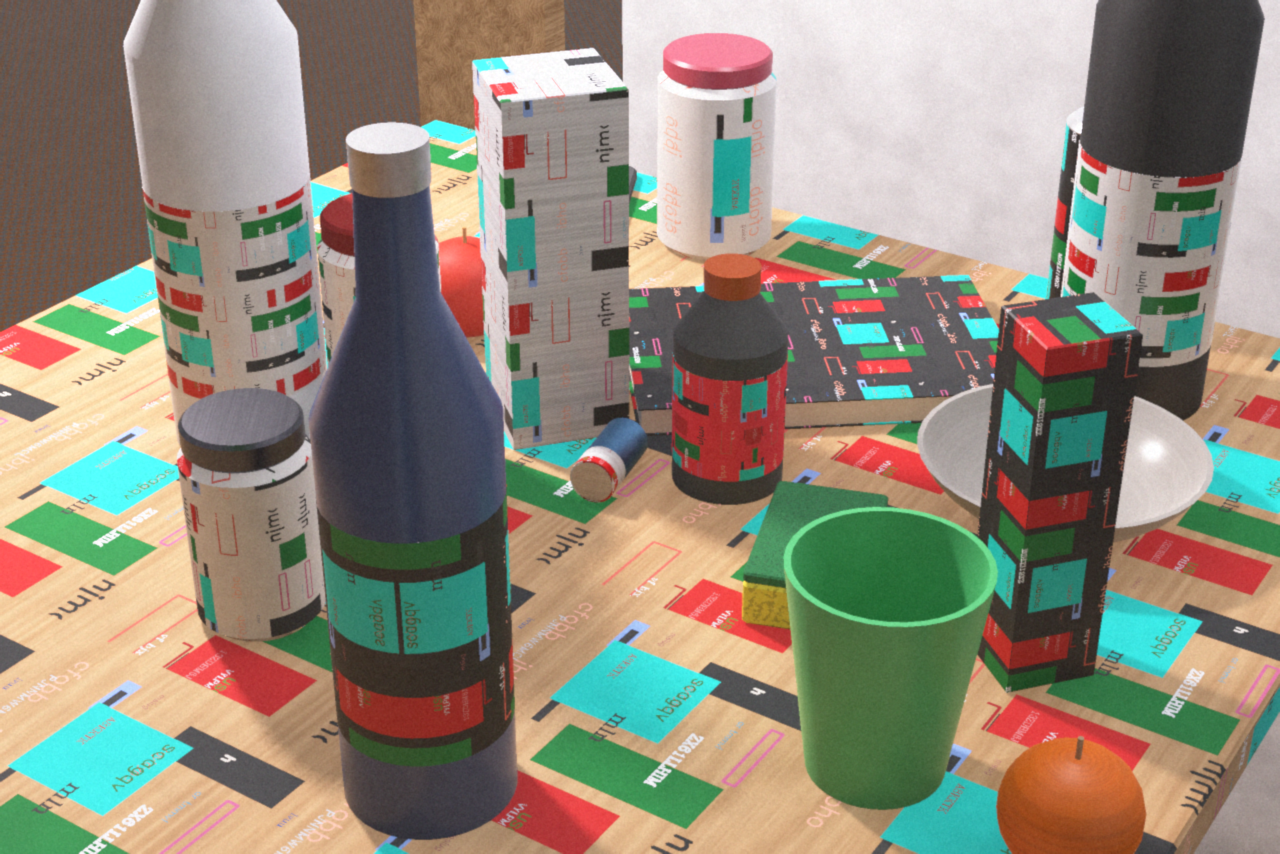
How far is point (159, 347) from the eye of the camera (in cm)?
121.9

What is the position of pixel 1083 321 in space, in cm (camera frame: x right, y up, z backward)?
(19.1, 4.5, -85.0)

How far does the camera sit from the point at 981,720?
0.903m

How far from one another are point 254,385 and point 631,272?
32.6 cm

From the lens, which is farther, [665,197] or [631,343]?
[665,197]

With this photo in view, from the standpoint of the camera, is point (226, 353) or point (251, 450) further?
point (226, 353)

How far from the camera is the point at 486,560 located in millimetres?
781

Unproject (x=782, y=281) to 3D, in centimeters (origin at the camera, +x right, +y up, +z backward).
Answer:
(9.4, 9.6, -130.0)

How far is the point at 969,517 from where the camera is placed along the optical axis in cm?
105.1

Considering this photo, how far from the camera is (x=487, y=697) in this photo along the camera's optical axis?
0.812 meters

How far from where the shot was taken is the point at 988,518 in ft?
2.983

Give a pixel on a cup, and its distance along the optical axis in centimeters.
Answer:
(881, 670), 80.0 centimeters

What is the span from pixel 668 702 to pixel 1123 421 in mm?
243

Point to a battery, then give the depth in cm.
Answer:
[609, 460], 105.6 cm

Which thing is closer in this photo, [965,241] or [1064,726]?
[1064,726]

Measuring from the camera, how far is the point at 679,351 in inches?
40.72

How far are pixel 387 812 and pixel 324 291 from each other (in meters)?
0.329

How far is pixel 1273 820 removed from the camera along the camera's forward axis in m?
1.733

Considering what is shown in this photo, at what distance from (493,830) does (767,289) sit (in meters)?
0.507
